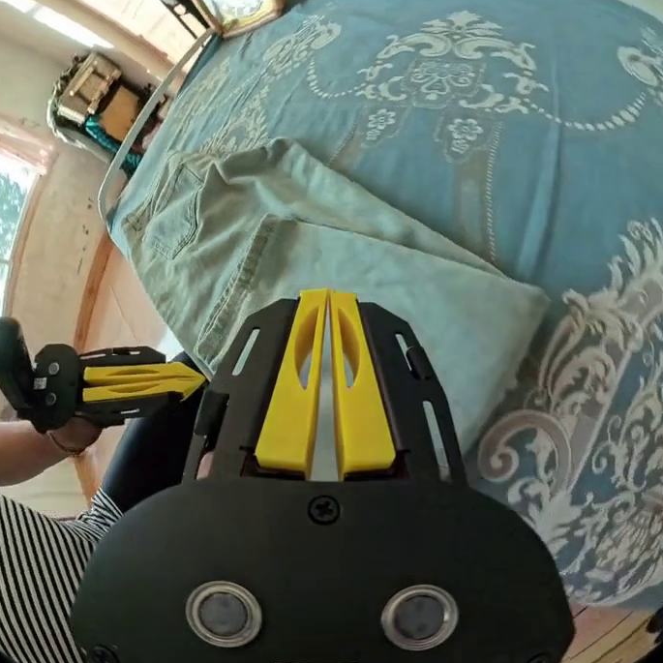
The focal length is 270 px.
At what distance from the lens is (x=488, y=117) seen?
214mm

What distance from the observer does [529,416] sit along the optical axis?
0.18m

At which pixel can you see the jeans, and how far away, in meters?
(292, 255), 0.297 meters

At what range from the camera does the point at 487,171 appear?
8.49 inches

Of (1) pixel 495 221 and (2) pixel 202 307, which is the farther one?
(2) pixel 202 307

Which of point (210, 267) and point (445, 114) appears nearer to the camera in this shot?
point (445, 114)

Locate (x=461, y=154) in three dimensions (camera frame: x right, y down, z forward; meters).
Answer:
(0.140, -0.183, 0.229)

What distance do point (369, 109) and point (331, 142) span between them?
0.07 metres

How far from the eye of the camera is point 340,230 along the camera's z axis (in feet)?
0.85

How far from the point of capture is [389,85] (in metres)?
0.28

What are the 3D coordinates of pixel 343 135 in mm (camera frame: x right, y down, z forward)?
(17, -262, 307)

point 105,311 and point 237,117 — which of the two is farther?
point 105,311

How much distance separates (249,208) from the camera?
0.35 meters

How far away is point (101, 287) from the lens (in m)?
2.36

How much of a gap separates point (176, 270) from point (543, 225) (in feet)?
1.64

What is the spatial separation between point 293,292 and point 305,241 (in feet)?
0.19

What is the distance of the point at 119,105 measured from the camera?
1230 millimetres

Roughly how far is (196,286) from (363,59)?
46.7 cm
